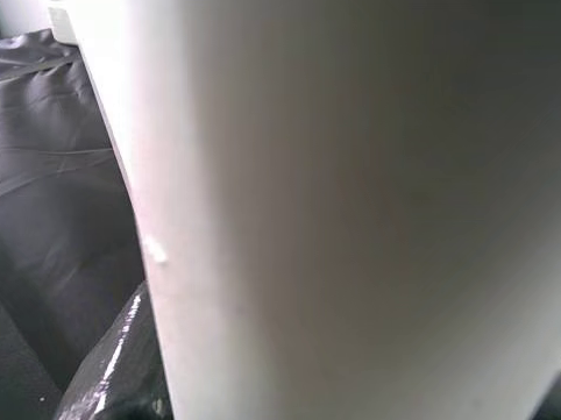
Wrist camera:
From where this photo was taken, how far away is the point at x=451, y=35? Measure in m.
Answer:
Its depth is about 0.040 m.
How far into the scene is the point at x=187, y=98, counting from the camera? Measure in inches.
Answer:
Close to 1.8 in.
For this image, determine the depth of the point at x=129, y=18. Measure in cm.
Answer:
4.6 cm, roughly.
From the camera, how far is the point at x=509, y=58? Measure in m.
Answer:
0.041 m.
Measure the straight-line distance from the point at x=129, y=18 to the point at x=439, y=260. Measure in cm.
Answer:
~3.9 cm
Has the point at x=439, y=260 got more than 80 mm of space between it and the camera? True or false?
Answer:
false
